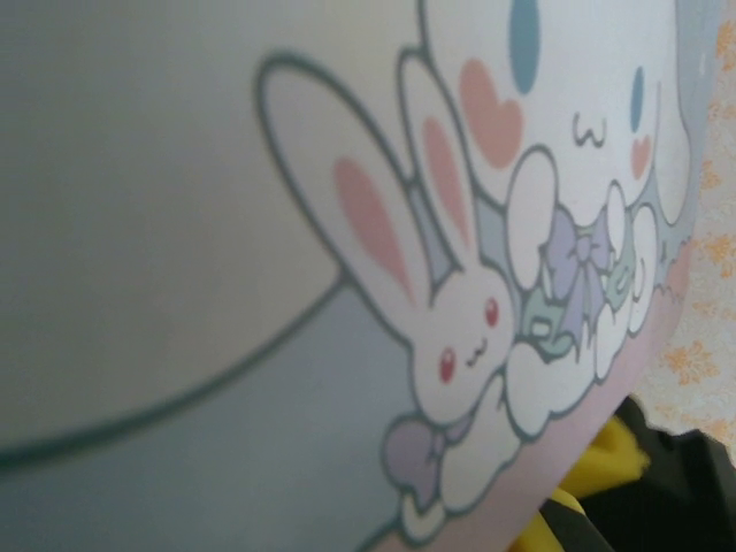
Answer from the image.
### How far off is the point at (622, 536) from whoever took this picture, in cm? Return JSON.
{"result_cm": 12.0}

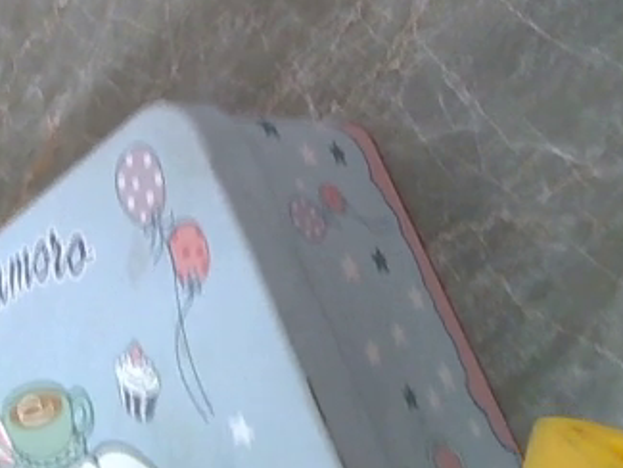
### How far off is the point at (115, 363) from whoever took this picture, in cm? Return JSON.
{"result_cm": 17.1}

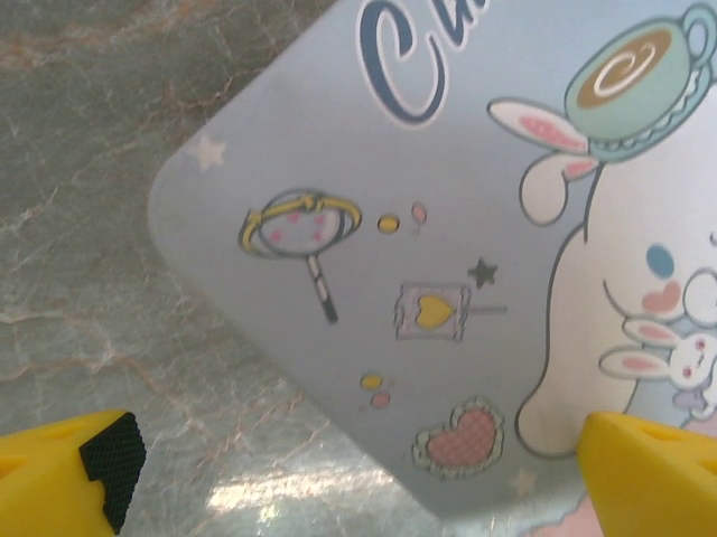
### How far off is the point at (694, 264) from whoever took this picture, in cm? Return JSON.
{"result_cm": 9.3}

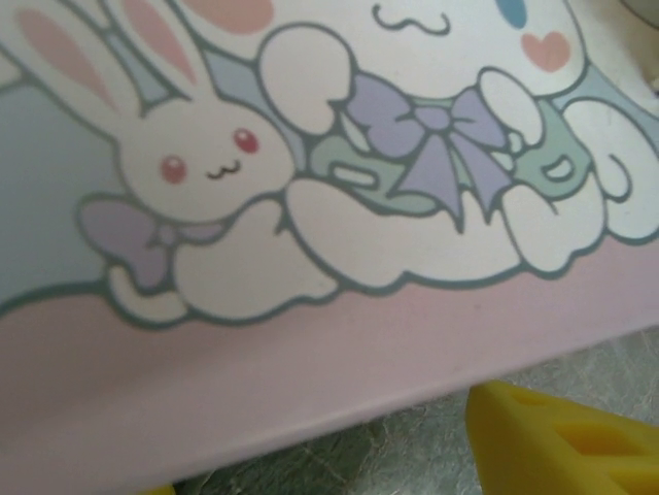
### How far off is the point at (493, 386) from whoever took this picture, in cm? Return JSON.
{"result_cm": 8.5}

